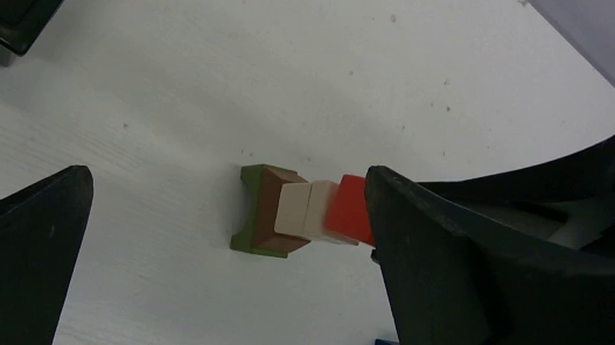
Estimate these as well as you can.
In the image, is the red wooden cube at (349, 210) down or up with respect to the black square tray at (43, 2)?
down
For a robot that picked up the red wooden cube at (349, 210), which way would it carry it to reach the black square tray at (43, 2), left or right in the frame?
left
